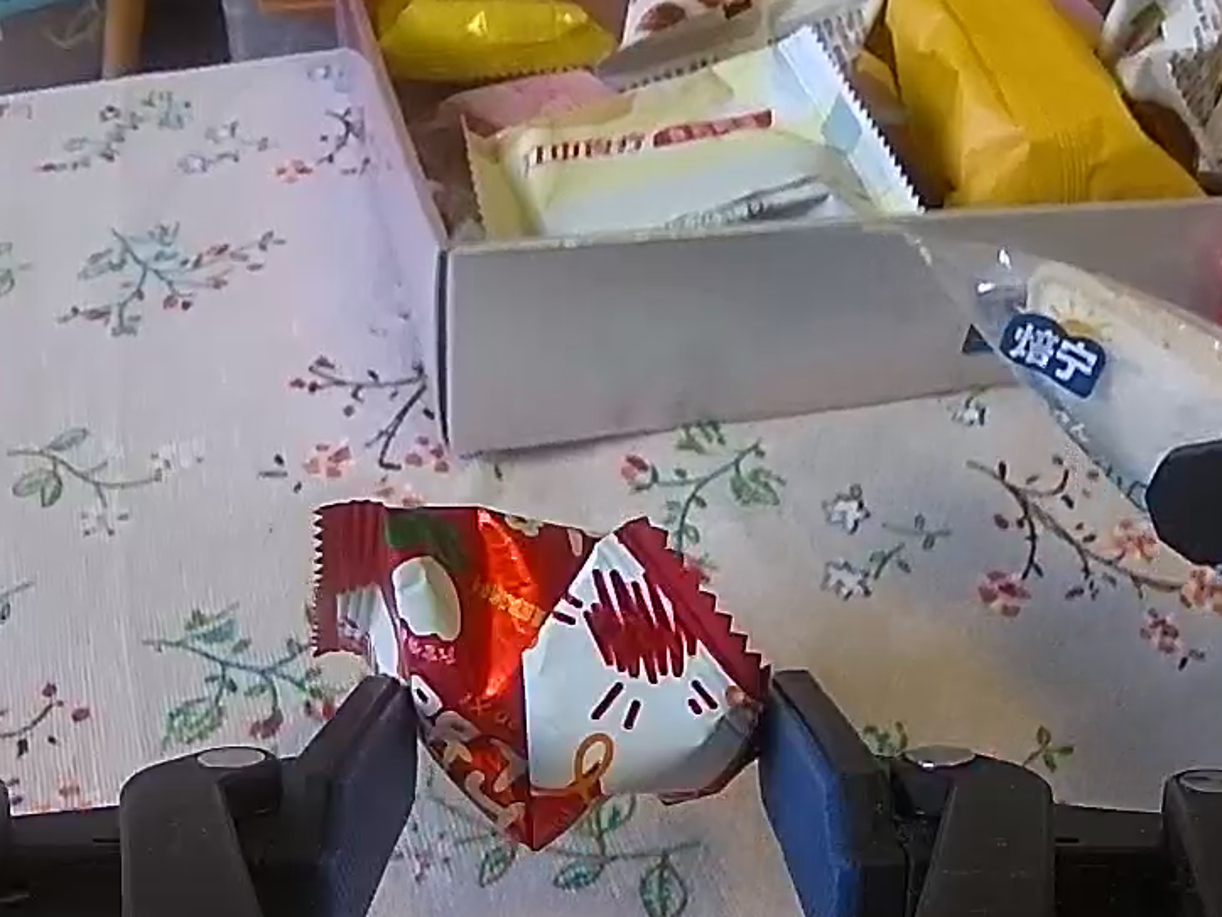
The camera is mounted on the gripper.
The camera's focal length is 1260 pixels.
Prompt: If this image were rotated 180 degrees, on which side of the red-and-white packet at 569,669 would the large plain yellow packet at 1018,113 be, left or right?
Response: left

Prompt: If this shot were printed on clear film and looked at from the back, would the red-and-white packet at 569,669 appear on the left or right of the large plain yellow packet at 1018,113?
Response: right

